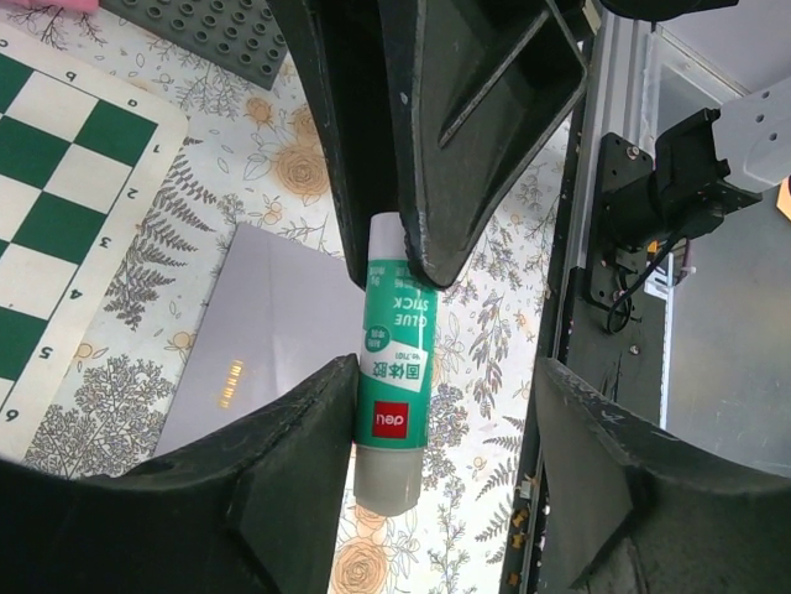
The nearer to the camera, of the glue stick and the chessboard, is the glue stick.
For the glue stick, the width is 0.7 inches.
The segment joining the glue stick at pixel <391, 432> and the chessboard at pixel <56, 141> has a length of 13.3 inches.
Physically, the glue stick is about 2.7 inches in length.
